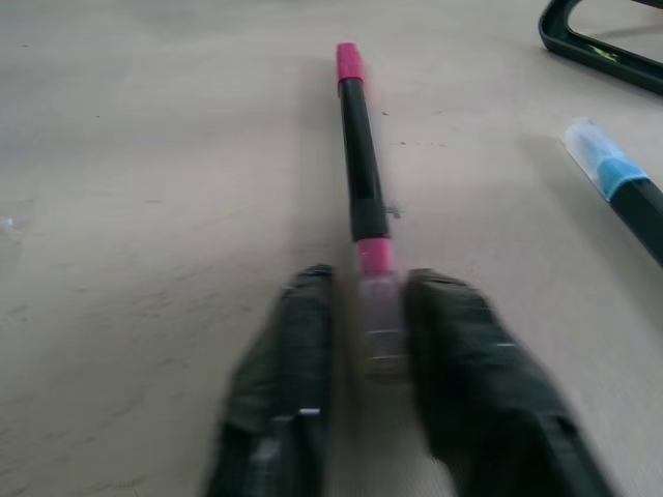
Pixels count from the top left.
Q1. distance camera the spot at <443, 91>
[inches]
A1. about 6.2 in

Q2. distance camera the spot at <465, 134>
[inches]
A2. about 5.6 in

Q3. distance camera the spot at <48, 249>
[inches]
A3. about 4.3 in

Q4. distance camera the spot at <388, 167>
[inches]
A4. about 5.1 in

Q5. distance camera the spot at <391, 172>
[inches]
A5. about 5.0 in

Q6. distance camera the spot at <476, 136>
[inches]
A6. about 5.6 in

